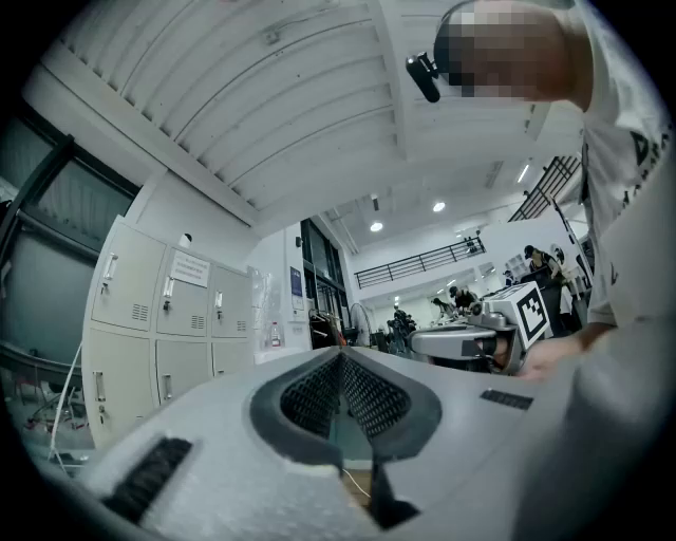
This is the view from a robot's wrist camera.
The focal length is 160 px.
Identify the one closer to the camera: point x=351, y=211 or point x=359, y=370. Point x=359, y=370.
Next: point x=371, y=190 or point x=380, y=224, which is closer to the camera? Point x=371, y=190.
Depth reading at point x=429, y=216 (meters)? 5.98 m.
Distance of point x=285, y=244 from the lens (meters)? 2.53 m.
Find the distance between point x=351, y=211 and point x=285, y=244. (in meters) 3.47 m.
